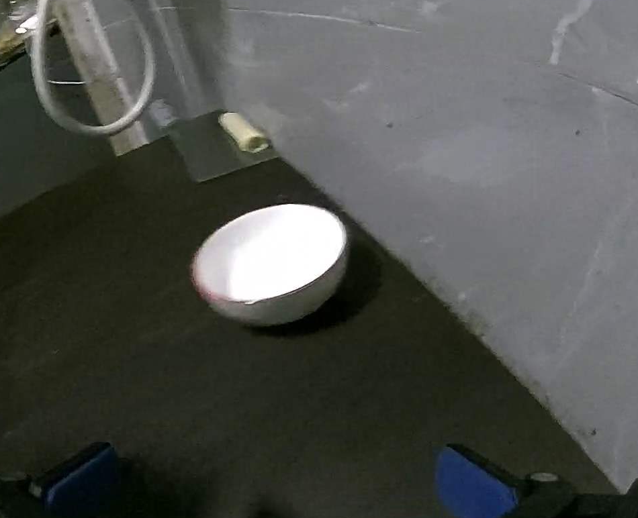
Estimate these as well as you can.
What's the distance from my viewpoint to the glossy white bowl seen at 272,264? A rough figure will do.
From the viewpoint of this photo, the glossy white bowl seen at 272,264 is 27cm away.

Is pixel 393,169 further back in the scene than the grey wall seen at 574,129? Write 1 for yes and 0 for no.
1

Which has the larger distance to the camera, pixel 118,388 or pixel 616,123?
In this photo, of pixel 118,388 and pixel 616,123, the more distant one is pixel 118,388.

From the viewpoint of this shot, is pixel 138,227 under 70cm away? Write 1 for yes and 0 for no.
1

Pixel 114,297 vs pixel 409,490: is the first one nearer the camera? Write 1 for yes and 0 for no.
0

What's the camera's distance to pixel 121,247? A rough figure will do.
The scene depth at pixel 121,247 is 38cm.

distance from the glossy white bowl seen at 272,264 to pixel 616,123? A rough figure will do.
Between the glossy white bowl seen at 272,264 and pixel 616,123, the distance is 19cm.

How far is the grey wall seen at 574,129 from pixel 121,247? A rough figure will do.
The distance from the grey wall seen at 574,129 to pixel 121,247 is 34cm.

